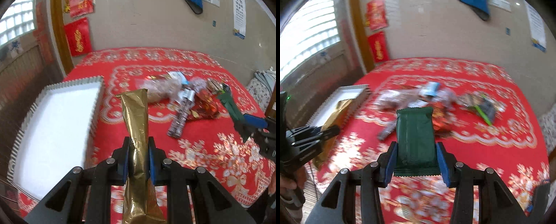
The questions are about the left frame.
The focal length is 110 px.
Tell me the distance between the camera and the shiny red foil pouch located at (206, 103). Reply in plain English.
Somewhere near 229 mm.
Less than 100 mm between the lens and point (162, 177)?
yes
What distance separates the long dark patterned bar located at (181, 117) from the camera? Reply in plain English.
215 mm, roughly.
